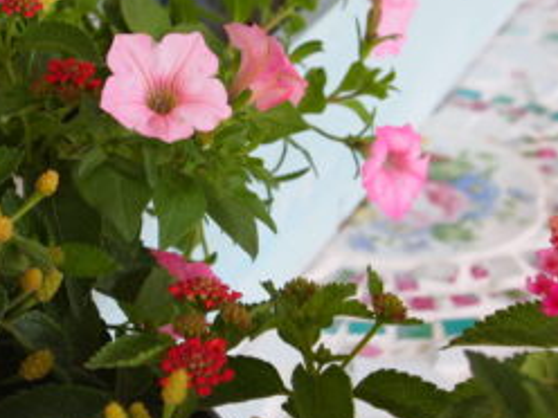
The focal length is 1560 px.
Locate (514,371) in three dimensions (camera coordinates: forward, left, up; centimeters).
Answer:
(56, -8, -6)

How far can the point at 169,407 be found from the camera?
0.55m

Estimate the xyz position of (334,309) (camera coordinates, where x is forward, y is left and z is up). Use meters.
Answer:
(0.63, -0.02, -0.04)

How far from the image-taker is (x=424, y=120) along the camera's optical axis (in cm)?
139

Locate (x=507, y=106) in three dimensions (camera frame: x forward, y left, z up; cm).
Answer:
(144, -21, 9)

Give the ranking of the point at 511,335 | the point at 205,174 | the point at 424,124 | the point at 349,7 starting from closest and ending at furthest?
the point at 511,335 → the point at 205,174 → the point at 349,7 → the point at 424,124

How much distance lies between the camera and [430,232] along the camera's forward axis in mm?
1219

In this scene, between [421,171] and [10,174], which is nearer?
[10,174]

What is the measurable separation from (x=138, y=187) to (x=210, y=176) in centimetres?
4

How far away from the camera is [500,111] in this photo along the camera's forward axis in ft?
4.70

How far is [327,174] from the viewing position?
113 centimetres

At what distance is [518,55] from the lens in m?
1.55

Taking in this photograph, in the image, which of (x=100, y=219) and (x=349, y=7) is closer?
(x=100, y=219)

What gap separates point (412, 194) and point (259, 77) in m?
0.17

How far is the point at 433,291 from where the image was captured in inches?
44.9

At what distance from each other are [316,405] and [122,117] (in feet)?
0.49

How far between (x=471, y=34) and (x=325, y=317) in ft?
2.91

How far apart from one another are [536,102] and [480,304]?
1.26 ft

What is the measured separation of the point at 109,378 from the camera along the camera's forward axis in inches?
26.0

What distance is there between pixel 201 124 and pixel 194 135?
4 centimetres

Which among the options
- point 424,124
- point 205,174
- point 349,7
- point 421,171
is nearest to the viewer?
point 205,174

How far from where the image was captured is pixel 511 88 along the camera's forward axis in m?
1.48
